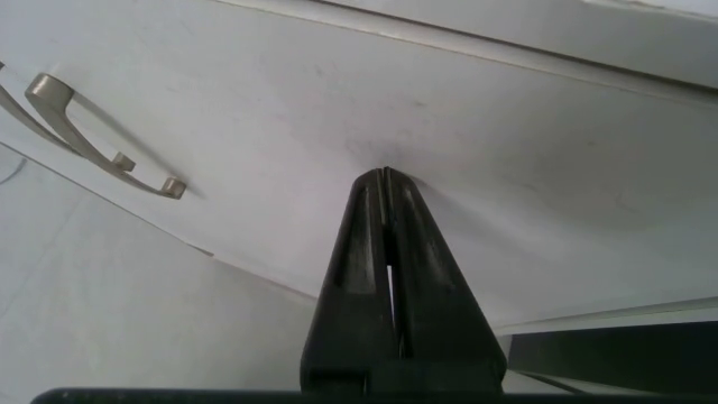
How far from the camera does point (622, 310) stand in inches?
6.35

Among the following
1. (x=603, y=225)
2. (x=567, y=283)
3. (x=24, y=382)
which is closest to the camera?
(x=603, y=225)

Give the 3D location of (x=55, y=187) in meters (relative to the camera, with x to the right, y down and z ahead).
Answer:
(-0.836, -0.035, 1.011)

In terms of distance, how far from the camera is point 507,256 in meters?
0.159

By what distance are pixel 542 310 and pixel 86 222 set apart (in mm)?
1126

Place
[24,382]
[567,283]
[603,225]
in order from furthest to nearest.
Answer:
[24,382] → [567,283] → [603,225]

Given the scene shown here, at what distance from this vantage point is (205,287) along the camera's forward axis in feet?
2.964

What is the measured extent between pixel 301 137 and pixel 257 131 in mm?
20

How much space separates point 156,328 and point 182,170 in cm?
82.2

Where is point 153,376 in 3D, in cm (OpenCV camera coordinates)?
(-47.2, 40.6, 84.3)

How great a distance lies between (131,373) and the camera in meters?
0.848

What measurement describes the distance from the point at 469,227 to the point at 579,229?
4.0 centimetres

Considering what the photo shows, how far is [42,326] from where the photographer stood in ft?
2.920

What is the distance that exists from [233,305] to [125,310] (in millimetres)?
271

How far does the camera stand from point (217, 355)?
2.800ft

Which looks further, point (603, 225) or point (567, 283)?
point (567, 283)

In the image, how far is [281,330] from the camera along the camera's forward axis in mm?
864

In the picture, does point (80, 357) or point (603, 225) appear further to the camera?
point (80, 357)

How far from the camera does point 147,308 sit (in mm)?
893

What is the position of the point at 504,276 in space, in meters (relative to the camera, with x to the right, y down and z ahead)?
(0.072, 0.037, 0.181)

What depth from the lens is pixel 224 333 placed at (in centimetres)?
86.8

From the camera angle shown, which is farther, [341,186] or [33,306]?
[33,306]

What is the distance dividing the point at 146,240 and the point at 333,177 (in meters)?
0.966
